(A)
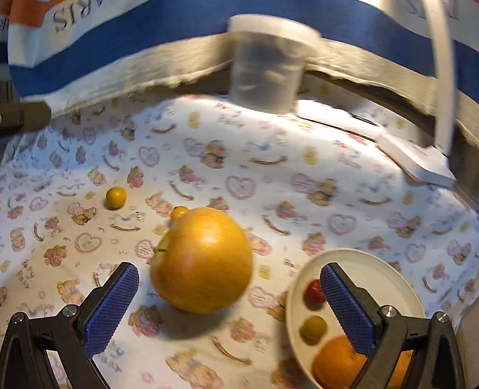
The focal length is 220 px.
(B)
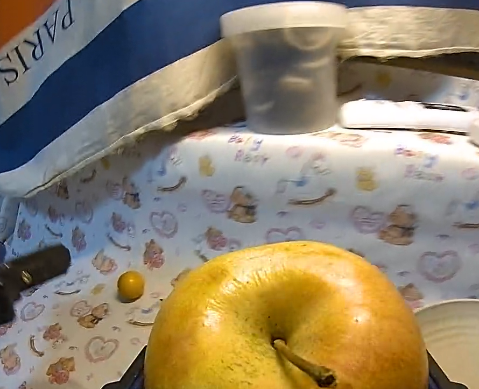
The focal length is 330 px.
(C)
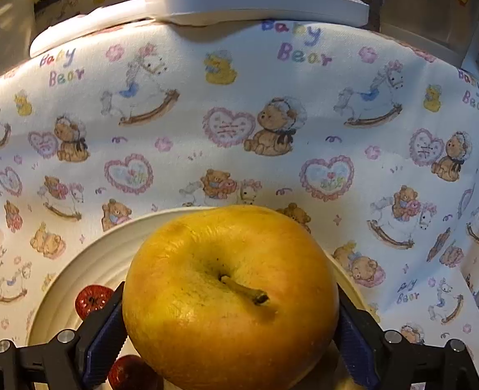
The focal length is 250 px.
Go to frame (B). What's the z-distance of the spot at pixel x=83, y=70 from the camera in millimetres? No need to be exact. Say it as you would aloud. two hundred seventy-one millimetres
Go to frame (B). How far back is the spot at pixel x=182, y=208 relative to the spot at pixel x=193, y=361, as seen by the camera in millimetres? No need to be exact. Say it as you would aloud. two hundred forty-nine millimetres
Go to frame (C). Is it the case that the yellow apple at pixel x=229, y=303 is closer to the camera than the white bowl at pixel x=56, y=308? yes
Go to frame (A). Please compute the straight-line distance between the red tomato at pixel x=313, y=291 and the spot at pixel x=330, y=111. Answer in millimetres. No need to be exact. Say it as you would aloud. two hundred nine millimetres
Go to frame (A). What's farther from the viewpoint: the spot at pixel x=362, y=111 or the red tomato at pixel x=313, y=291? the spot at pixel x=362, y=111
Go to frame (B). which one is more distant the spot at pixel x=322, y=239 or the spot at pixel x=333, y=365 the spot at pixel x=322, y=239
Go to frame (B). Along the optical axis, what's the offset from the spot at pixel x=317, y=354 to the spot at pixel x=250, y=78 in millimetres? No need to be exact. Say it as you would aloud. one hundred ninety-two millimetres
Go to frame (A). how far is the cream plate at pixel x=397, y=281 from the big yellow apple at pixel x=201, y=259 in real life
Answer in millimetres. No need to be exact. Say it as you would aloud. two hundred fifty-six millimetres
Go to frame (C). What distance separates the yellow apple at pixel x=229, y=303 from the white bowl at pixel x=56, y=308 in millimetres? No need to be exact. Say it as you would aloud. one hundred twenty-five millimetres
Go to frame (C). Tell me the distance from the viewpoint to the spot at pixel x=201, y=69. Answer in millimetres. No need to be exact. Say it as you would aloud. one hundred fifteen millimetres
